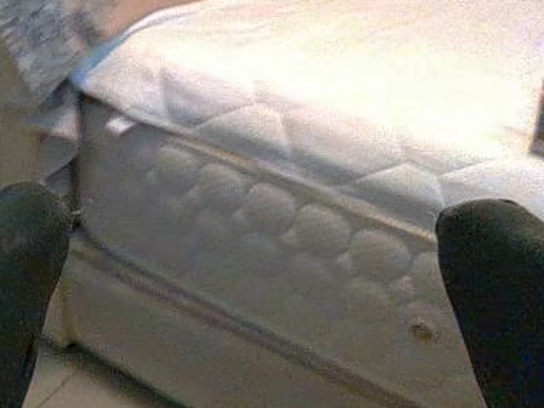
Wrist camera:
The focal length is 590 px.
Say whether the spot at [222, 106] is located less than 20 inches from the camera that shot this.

No.

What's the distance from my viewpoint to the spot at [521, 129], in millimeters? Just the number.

684

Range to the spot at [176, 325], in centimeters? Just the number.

85

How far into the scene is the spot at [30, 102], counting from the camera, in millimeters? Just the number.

715

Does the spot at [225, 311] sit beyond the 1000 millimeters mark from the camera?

No.

